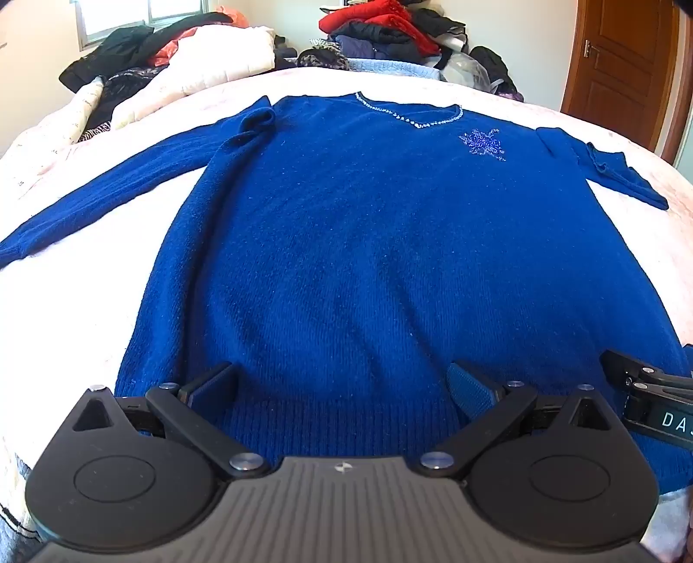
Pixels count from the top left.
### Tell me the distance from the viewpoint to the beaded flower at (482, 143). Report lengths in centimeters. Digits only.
36.3

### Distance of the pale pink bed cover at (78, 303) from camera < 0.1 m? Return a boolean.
False

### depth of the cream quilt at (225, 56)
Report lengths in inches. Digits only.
24.4

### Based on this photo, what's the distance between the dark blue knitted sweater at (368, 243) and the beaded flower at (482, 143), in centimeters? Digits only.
26.8

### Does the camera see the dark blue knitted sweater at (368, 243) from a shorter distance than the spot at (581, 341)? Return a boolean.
False

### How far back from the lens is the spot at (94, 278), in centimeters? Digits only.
18.6

